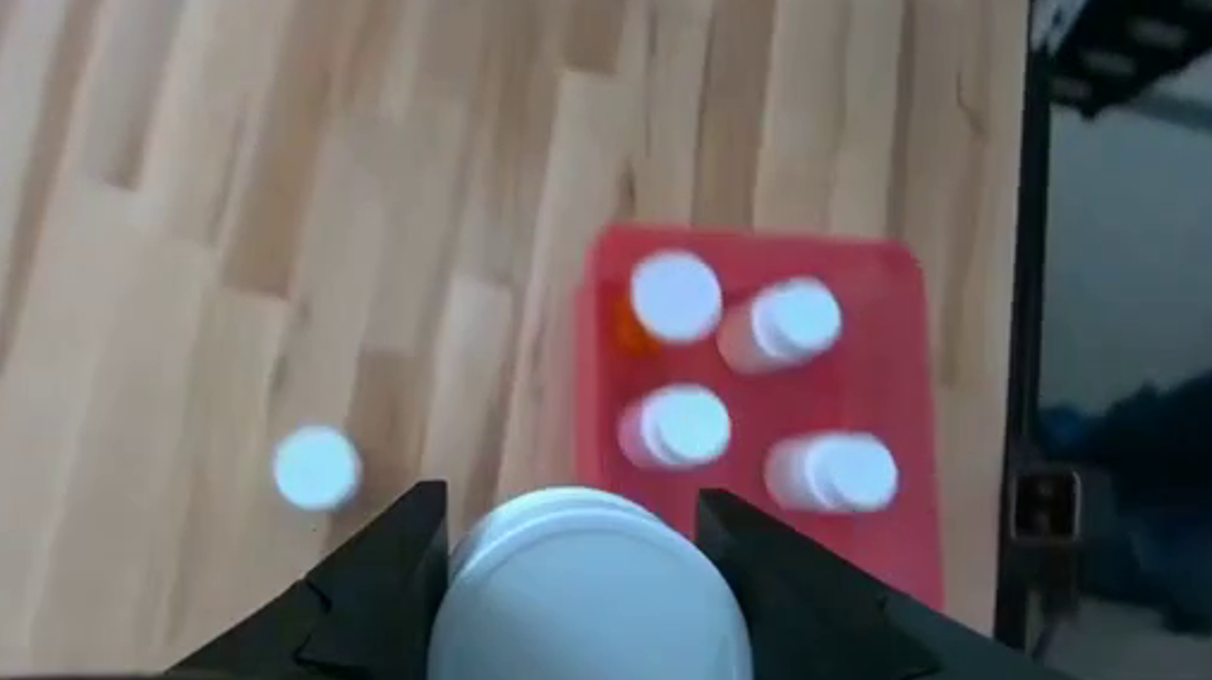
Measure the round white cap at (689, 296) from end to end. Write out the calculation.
Real size ≈ 4.8 cm
Endpoints: (631, 296), (722, 296)
Size in the image = 722 - 631 = 91 px
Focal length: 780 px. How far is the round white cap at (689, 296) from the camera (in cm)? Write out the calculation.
Distance = focal length * real size / size in the image = 780 * 4.8 / 91 = 41.1 cm
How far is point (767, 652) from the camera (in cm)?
8.3
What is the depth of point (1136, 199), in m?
0.730
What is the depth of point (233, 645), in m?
0.063
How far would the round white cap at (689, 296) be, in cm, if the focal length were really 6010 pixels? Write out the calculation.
Distance = focal length * real size / size in the image = 6010 * 4.8 / 91 = 317.0 cm
